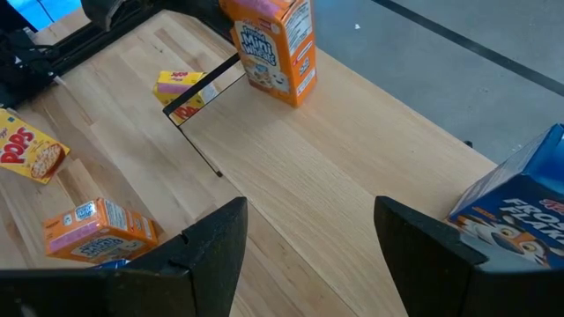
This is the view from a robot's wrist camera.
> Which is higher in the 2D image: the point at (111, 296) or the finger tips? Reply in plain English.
The finger tips are higher in the 2D image.
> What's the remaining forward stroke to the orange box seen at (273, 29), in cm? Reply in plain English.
Projected onto the approach axis, the distance from the fingertips to the orange box seen at (273, 29) comes to 15.4 cm.
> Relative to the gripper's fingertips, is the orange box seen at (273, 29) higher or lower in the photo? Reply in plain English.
In the photo, the orange box seen at (273, 29) appears higher than the gripper's fingertips.
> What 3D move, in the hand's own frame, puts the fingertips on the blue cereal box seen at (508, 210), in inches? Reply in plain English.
Using the gripper's own axes, the move from the fingertips to the blue cereal box seen at (508, 210) is 5.1 in to the right, 1.5 in down and 2.4 in forward.
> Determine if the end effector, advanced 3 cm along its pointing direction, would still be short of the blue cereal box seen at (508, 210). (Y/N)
Y
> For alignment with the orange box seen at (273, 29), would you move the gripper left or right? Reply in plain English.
Measured against the claw, the orange box seen at (273, 29) lies left.
